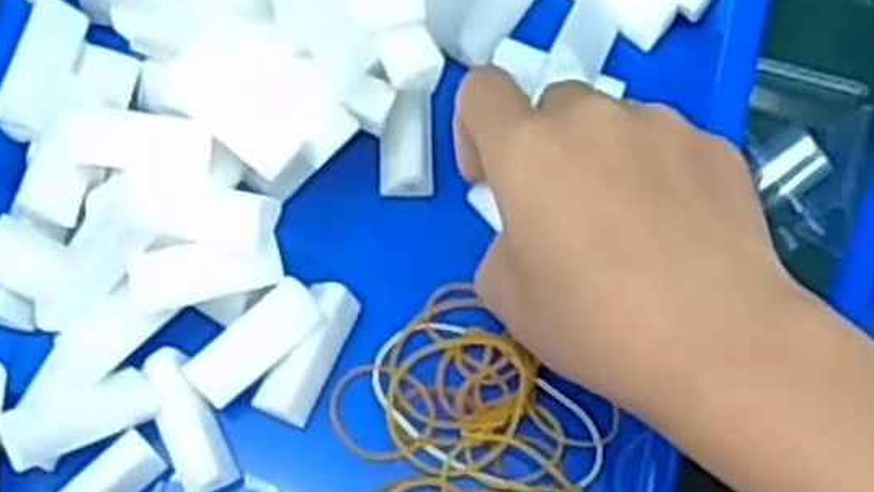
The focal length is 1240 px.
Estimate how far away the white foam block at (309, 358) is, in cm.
39.5
